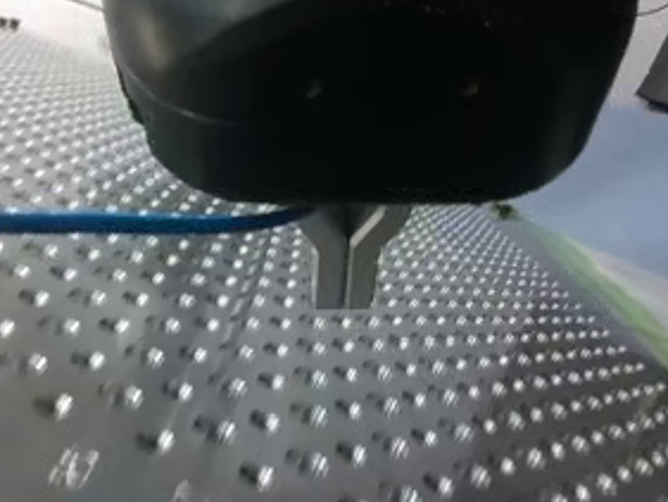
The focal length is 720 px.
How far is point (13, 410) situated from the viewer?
0.123 m

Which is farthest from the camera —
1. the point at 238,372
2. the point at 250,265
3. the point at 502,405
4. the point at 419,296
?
the point at 419,296

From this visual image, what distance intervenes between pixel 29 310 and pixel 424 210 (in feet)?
1.350

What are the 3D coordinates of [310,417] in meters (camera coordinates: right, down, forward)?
(-0.005, 0.038, 0.163)

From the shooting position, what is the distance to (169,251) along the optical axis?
23.5 cm

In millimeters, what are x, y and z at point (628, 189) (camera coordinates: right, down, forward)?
(413, -86, 1052)

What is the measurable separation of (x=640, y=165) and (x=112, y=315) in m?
1.066

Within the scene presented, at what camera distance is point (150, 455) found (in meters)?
0.127

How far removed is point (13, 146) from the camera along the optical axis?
284 millimetres

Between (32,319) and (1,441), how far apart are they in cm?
4.6

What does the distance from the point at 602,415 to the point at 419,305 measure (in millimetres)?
77

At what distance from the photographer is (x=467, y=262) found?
1.332 feet

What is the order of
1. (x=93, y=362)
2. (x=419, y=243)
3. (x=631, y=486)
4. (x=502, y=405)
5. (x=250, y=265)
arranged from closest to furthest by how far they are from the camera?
(x=93, y=362)
(x=631, y=486)
(x=502, y=405)
(x=250, y=265)
(x=419, y=243)

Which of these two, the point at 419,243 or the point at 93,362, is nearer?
the point at 93,362

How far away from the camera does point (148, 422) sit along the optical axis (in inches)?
5.36

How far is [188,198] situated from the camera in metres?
0.312

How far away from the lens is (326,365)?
0.195 metres

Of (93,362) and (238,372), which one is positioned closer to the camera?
(93,362)

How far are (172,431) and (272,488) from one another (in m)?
0.022

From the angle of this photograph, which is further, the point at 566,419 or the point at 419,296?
the point at 419,296

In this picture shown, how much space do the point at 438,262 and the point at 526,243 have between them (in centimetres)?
21.9

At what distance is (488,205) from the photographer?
72.7cm

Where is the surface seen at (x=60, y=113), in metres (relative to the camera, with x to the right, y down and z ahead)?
(-0.148, -0.075, 0.384)
